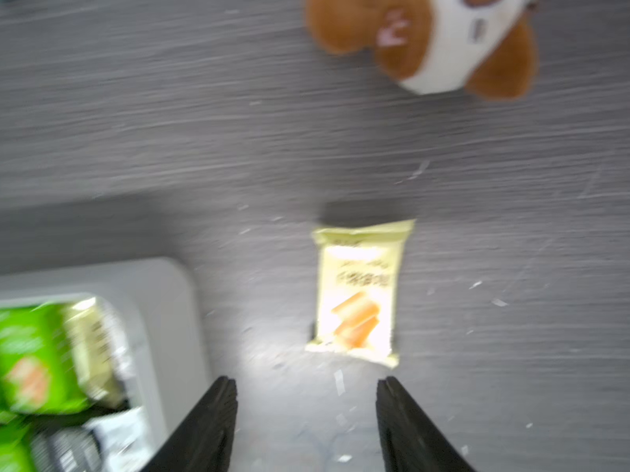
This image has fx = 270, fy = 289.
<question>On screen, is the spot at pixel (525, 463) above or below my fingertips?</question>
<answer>below</answer>
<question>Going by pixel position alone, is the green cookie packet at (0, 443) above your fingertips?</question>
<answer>no</answer>
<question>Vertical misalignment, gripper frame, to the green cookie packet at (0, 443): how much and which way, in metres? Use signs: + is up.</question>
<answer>-0.11</answer>
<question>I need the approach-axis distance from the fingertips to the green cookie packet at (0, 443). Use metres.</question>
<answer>0.04</answer>
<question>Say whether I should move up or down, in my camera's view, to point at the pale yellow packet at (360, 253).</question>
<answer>up</answer>
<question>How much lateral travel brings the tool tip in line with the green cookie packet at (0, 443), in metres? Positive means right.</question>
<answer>-0.21</answer>
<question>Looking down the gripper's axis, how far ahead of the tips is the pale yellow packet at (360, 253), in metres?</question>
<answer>0.07</answer>
